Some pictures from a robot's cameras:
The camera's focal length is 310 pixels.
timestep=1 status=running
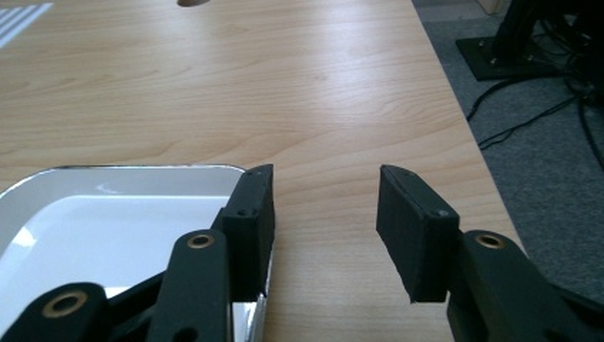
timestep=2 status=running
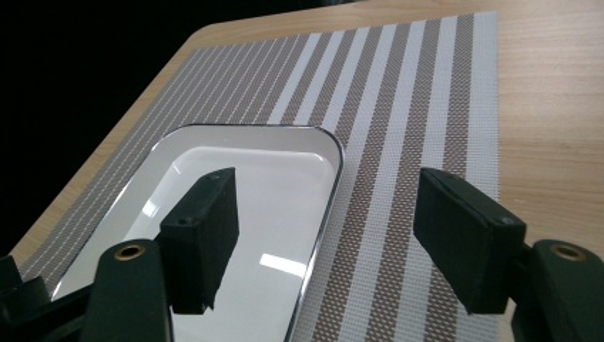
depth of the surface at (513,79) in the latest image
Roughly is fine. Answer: 7 inches.
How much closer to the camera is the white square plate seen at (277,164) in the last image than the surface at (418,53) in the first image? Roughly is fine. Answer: 2 inches.
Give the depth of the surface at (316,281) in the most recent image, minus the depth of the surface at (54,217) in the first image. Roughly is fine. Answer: -1 inch.
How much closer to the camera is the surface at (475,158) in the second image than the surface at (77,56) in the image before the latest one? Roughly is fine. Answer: 7 inches.
